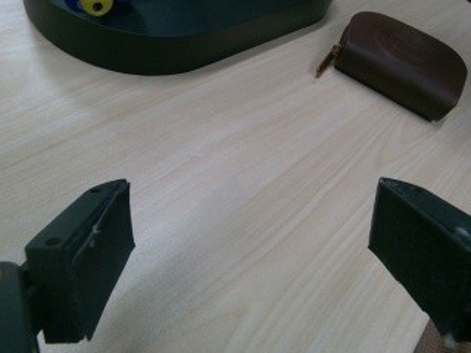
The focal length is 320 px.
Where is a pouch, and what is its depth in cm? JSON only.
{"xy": [404, 62], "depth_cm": 25.2}
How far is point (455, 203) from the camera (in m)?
0.22
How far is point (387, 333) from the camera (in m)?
0.16
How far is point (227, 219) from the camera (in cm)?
16.7
